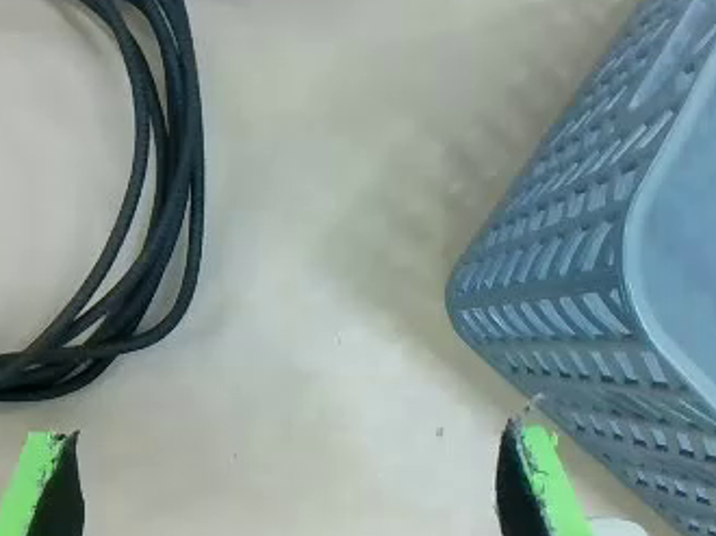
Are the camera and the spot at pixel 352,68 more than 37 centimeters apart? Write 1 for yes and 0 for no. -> 0
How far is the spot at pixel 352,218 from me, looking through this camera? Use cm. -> 26.6 centimeters.
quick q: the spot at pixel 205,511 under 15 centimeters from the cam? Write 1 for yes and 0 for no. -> 0
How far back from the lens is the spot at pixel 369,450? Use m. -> 0.261 meters.
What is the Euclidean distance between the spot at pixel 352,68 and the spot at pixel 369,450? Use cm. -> 13.3 centimeters.
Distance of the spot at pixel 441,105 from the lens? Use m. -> 0.279 meters.
